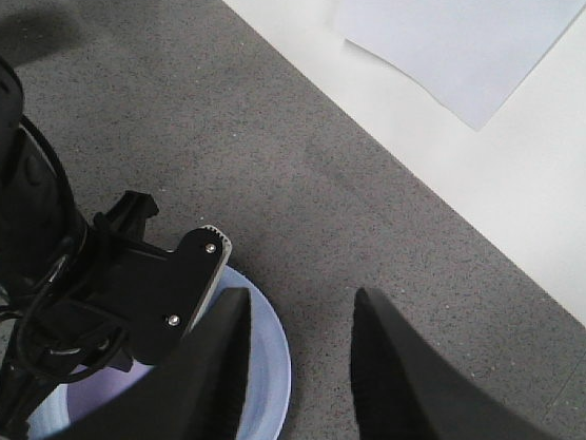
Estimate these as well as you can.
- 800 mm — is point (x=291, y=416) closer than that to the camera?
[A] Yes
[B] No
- [A]
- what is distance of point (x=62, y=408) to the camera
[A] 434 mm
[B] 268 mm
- [A]
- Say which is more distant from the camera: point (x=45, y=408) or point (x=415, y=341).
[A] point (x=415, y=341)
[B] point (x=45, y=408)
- [B]
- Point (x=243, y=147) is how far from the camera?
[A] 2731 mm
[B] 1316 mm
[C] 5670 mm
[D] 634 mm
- [D]
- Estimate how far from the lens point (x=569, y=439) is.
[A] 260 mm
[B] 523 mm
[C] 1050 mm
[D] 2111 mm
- [B]
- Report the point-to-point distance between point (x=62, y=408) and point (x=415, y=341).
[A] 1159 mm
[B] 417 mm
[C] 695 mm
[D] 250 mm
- [B]
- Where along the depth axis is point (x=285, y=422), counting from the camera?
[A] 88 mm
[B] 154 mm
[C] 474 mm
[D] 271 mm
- [C]
